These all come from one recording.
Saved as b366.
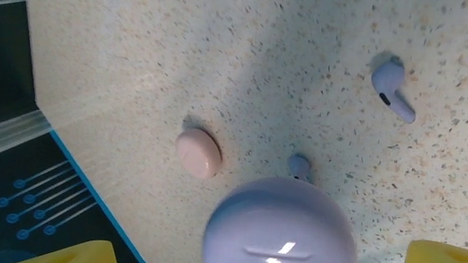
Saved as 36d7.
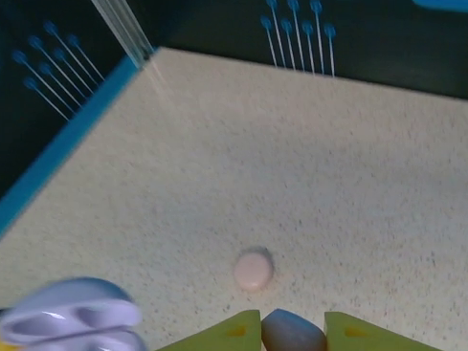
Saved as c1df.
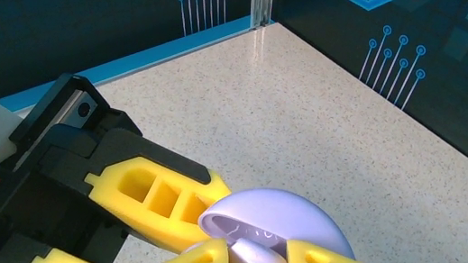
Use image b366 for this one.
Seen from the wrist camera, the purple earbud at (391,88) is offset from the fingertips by 65 millimeters to the right.
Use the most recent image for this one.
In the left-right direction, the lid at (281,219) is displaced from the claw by 5 millimeters to the right.
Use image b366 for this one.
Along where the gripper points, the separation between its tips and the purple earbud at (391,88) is 96 millimeters.
